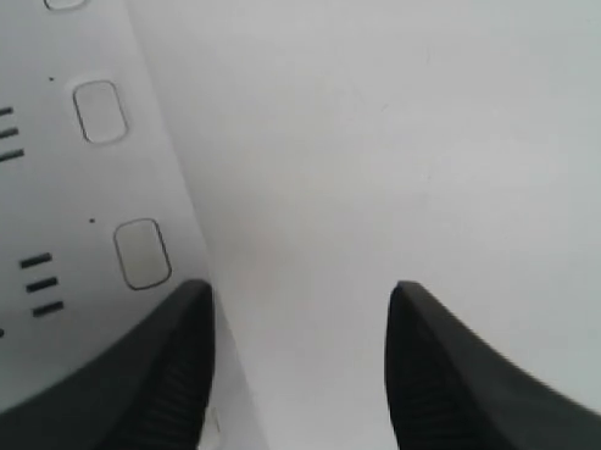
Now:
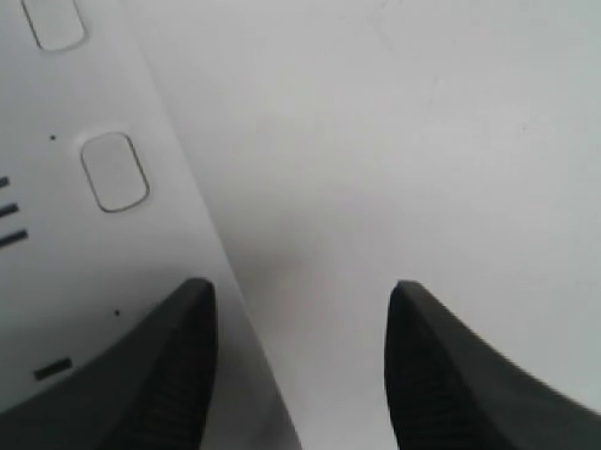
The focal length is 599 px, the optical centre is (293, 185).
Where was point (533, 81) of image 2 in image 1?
[511, 190]
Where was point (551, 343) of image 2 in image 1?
hidden
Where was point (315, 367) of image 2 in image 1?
[299, 440]
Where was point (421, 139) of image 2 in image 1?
[408, 237]
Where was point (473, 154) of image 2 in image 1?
[453, 253]
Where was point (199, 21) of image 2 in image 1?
[220, 119]
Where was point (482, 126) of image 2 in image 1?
[463, 228]
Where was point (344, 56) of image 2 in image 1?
[345, 157]
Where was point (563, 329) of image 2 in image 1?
hidden
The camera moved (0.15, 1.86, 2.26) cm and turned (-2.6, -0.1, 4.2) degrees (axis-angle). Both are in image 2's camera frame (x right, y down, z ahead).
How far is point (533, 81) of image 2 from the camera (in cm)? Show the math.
In image 1: (511, 190)
Lens distortion: small
Without the rotation = (511, 190) rotated by (2.6, 0.1, -4.2) degrees = (511, 147)
Disparity in y = 147 - 81 = 66 px
Pixels from centre = 147 - 185 = -38 px
Depth = (focal length · move down - pixels from centre · move ahead) / disparity = (599 · 1.86 - (-38) · 2.26) / 66 = (1114.14 - (-85.88)) / 66 = 1200.02 / 66 = 18.2 cm
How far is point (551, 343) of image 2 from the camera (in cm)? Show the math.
In image 1: hidden, so can't triangulate
Depth by eye ≈ 16.6 cm
